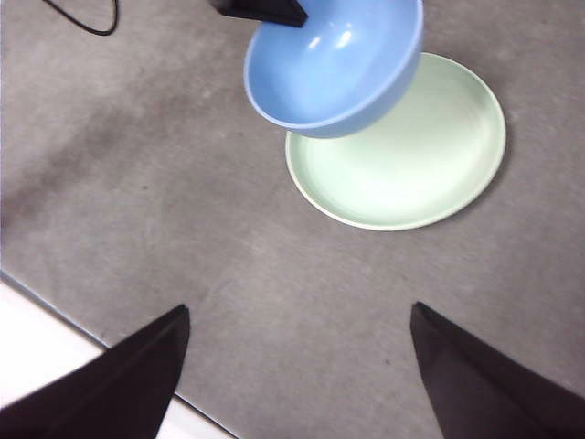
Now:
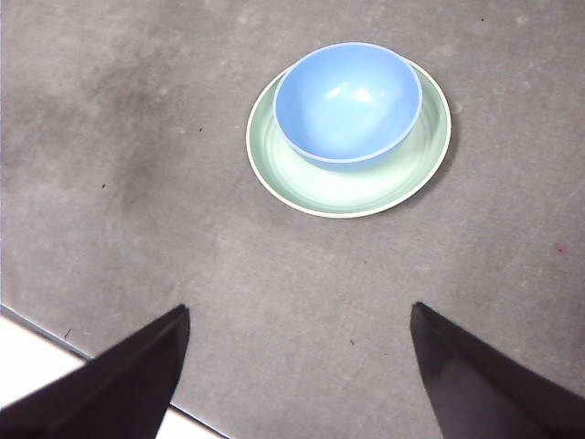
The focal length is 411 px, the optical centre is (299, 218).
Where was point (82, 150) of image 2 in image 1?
[126, 151]
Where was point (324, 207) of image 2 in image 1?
[363, 218]
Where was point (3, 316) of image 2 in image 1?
[44, 312]
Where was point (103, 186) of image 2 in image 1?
[145, 187]
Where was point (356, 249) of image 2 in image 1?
[395, 264]
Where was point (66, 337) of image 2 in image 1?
[102, 337]
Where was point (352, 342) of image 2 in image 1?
[387, 362]
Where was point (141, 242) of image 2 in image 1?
[178, 246]
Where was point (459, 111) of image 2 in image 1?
[514, 120]
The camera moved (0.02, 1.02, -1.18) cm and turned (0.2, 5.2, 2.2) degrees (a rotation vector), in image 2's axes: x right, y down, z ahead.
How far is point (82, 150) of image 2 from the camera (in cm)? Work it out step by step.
Match in image 1: (126, 151)
Lens distortion: small
Corrected for the turn = (126, 151) rotated by (-0.2, -5.2, -2.2) degrees = (78, 157)
Parallax in y = 157 − 150 = 7 px, too small to triangulate
Estimated depth ≈ 48.0 cm
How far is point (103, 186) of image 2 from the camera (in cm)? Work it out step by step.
Match in image 1: (145, 187)
Lens distortion: small
Corrected for the turn = (145, 187) rotated by (-0.2, -5.2, -2.2) degrees = (100, 194)
Parallax in y = 194 − 186 = 8 px, too small to triangulate
Estimated depth ≈ 45.5 cm
